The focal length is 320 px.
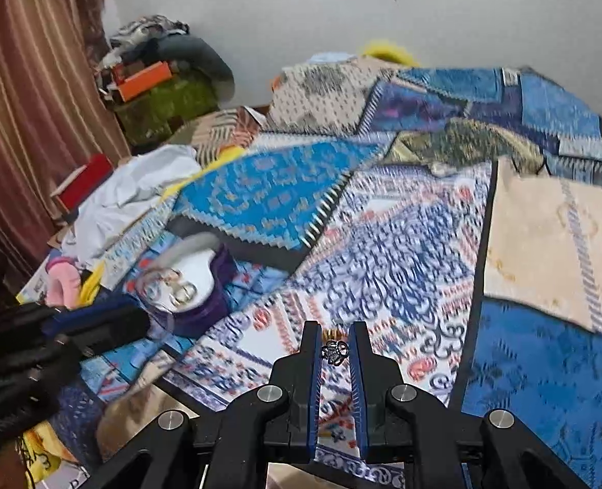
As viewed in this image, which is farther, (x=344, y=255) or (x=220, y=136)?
(x=220, y=136)

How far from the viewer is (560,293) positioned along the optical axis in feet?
0.573

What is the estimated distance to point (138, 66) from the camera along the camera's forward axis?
1.293 metres

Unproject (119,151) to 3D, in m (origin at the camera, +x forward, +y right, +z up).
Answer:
(1.637, -1.107, 0.562)

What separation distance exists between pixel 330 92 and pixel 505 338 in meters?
0.601

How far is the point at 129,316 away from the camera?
0.137 metres

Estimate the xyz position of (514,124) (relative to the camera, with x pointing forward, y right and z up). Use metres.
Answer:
(0.485, 0.410, 0.240)

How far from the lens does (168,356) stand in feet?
0.787

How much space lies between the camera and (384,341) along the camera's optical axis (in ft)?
0.580

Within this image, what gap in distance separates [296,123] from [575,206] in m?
0.537

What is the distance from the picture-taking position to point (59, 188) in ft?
3.322

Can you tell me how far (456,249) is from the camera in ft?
0.717

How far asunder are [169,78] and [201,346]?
162.1cm

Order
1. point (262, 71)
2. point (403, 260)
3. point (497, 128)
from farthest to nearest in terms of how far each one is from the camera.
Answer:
point (262, 71), point (497, 128), point (403, 260)

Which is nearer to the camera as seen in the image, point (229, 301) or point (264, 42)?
point (229, 301)

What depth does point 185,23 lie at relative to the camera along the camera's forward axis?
1.461m

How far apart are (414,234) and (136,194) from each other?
77.6 cm

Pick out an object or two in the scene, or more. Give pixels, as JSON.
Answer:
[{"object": "small chain", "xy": [333, 351]}]
